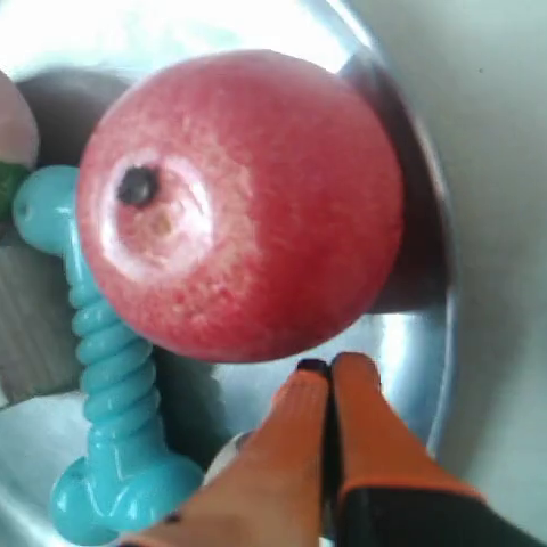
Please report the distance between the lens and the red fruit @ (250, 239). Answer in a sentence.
The depth of the red fruit @ (250, 239) is 10.8 centimeters.
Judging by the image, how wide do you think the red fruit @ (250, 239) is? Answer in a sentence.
The estimated width of the red fruit @ (250, 239) is 7.2 centimeters.
